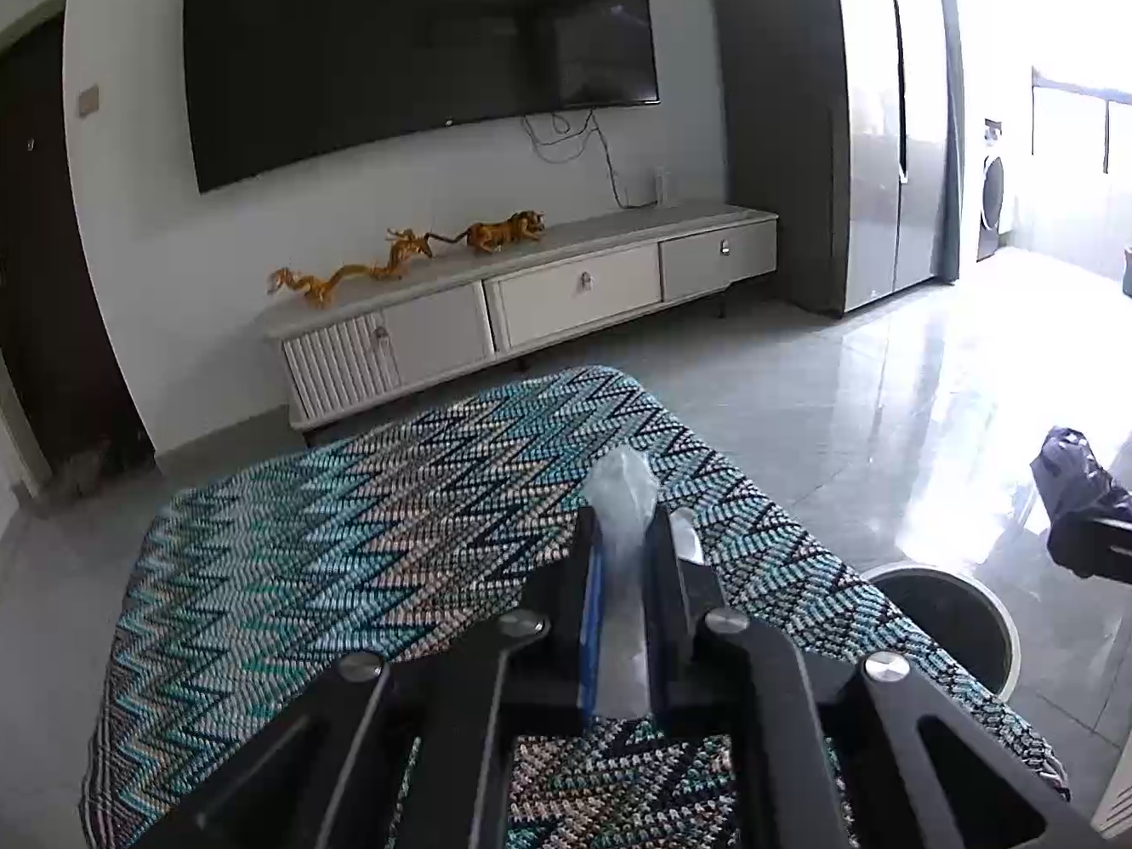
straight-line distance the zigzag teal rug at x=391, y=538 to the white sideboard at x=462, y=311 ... 109 cm.
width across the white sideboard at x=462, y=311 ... 31 cm.
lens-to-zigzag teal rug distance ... 38 cm.
